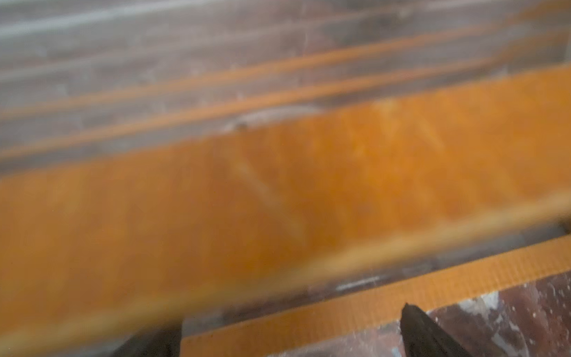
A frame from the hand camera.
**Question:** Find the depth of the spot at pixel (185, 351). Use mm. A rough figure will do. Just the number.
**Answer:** 137

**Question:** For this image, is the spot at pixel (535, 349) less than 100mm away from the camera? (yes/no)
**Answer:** No.

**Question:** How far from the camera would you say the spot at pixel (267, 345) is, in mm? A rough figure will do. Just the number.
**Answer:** 138

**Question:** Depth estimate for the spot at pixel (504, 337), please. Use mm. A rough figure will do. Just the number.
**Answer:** 159

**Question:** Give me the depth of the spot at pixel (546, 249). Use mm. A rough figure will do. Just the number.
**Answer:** 155

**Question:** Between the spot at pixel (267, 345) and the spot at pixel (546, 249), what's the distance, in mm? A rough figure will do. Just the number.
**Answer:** 197

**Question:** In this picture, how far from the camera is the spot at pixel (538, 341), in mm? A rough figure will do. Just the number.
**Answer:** 158

